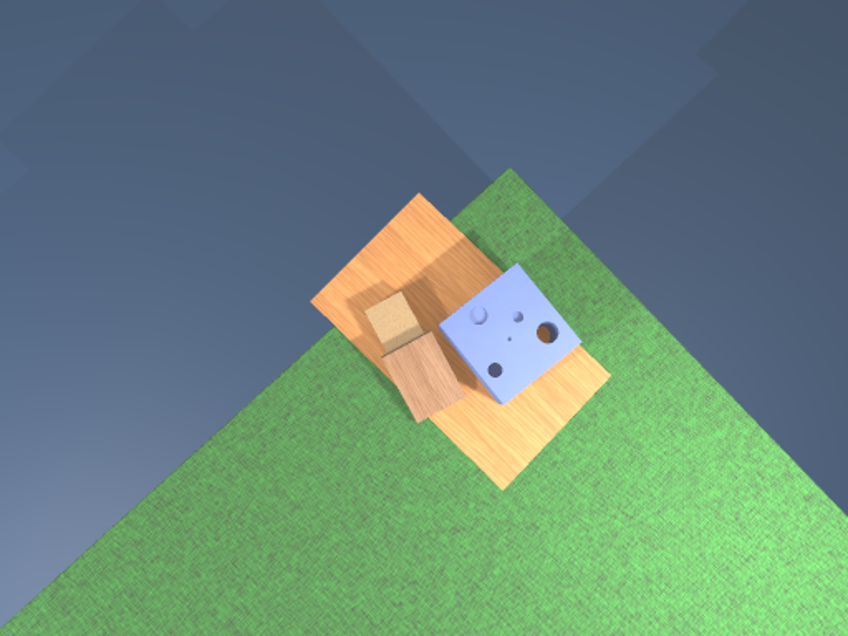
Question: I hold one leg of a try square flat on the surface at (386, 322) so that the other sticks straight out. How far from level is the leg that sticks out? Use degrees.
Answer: 90°.

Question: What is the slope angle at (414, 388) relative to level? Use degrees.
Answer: 16°.

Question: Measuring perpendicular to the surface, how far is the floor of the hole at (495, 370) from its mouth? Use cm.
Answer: 2.7 cm.

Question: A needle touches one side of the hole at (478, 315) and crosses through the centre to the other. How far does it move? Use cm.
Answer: 2.7 cm.

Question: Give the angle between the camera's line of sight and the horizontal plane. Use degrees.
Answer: 84°.

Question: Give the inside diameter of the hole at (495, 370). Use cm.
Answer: 2.1 cm.

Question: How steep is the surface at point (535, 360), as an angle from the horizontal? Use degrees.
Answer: 0°.

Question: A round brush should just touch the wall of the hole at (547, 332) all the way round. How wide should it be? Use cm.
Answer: 3.2 cm.

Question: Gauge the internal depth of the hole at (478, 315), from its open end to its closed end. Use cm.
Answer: 0.4 cm.

